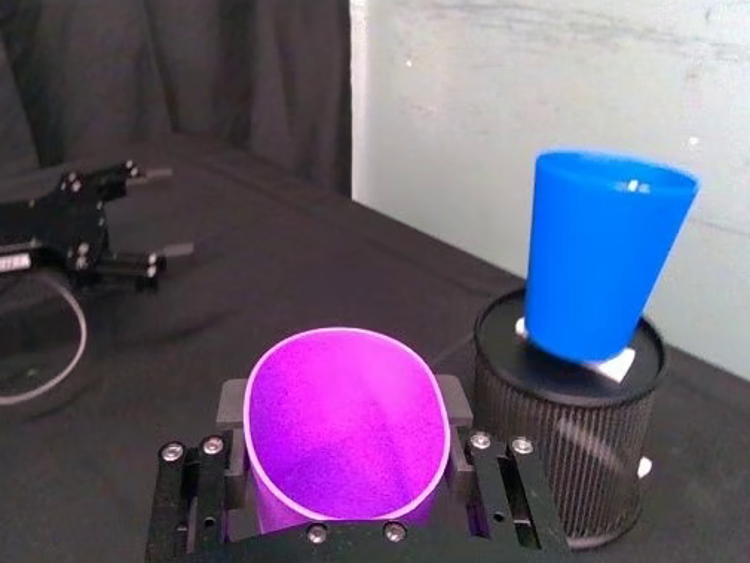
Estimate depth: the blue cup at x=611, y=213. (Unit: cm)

Roughly 22 centimeters

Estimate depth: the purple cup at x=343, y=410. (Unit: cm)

Roughly 17 centimeters

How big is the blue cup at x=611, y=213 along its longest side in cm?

Roughly 9 centimeters

